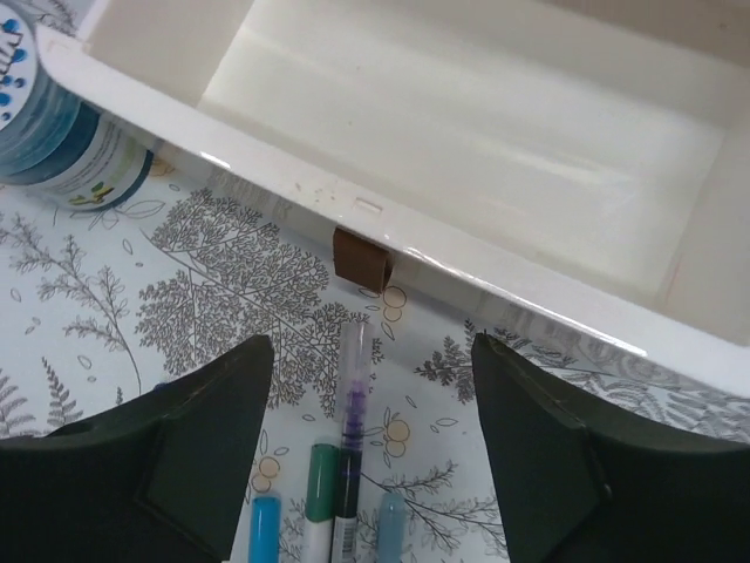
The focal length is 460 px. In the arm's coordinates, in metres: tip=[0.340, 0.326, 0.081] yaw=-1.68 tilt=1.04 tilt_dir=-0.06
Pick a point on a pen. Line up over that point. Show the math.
Pen: pixel (355, 358)
Where the gripper would land: (385, 350)
Error right in the picture ≈ -0.013 m
Error up in the picture ≈ -0.003 m
Picture right, in the arm's axes = (cos(yaw), sin(yaw)) = (cos(-1.68), sin(-1.68)) = (-0.109, -0.994)
Picture up, in the arm's axes = (-sin(yaw), cos(yaw)) = (0.994, -0.109)
Move = error right * picture right + error up * picture up = -0.013 * (-0.109, -0.994) + (-0.003) * (0.994, -0.109) = (-0.002, 0.013) m
Target = tip + move = (0.340, 0.326) + (-0.002, 0.013) = (0.338, 0.339) m
Length of the move = sqrt((-0.002)^2 + 0.013^2) = 0.013 m
Lined up before the move (within 0.02 m)? 0.013 < 0.02, so yes
